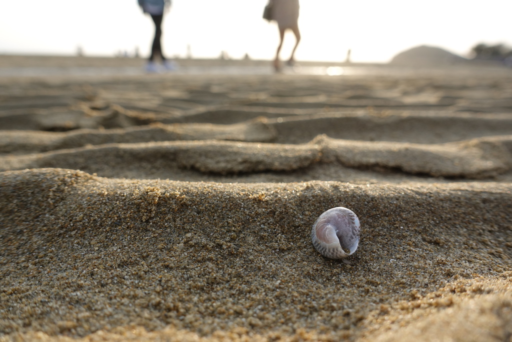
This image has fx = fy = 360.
will need to grip the spiral seashell at (x=336, y=233), how wide is it
No need to be exact. Answer: Around 16 millimetres
